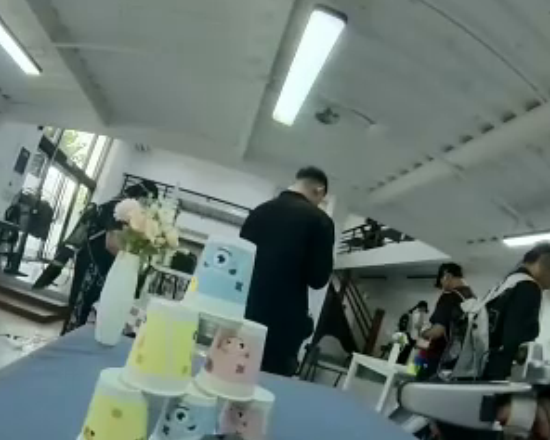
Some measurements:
Query: How far does the camera sit from the cups at 179,368?
A. 35 cm
B. 57 cm
C. 92 cm
D. 22 cm
Result: D
Query: Tell me the distance between the camera and the point at 21,286.
A. 270 cm
B. 151 cm
Result: A
Query: For my depth test, please say which of the point at 266,303 and the point at 248,142 is the farther object.
A. the point at 248,142
B. the point at 266,303
Result: A
Query: please estimate depth for the point at 21,214
A. 1811 cm
B. 394 cm
C. 184 cm
D. 845 cm
Result: B
